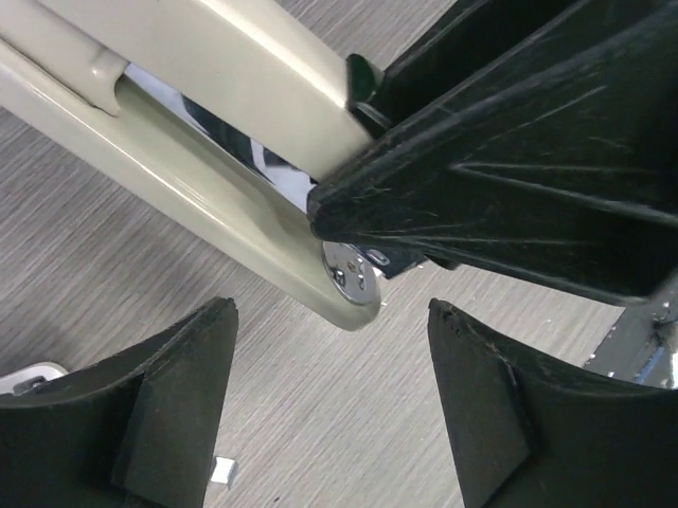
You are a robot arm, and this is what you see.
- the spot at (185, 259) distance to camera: 22.1 centimeters
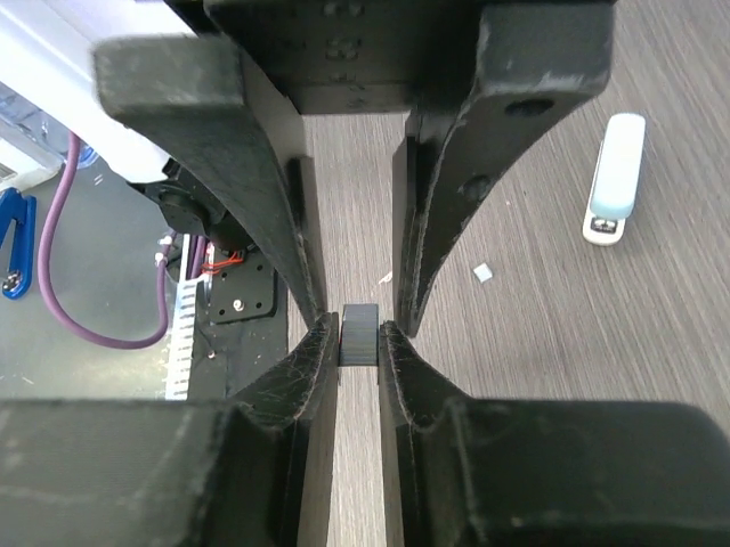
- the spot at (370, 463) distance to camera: 34.7 centimeters
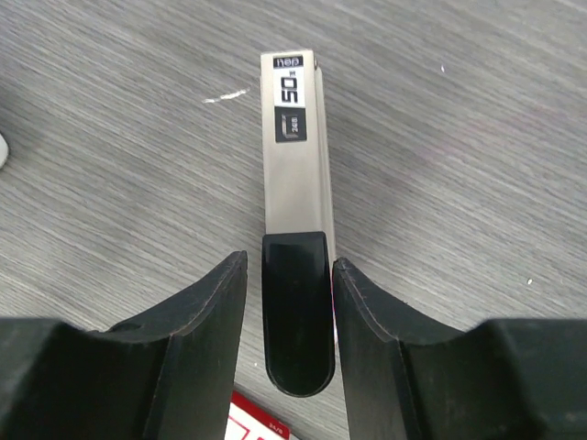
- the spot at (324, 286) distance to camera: 13.6 centimeters
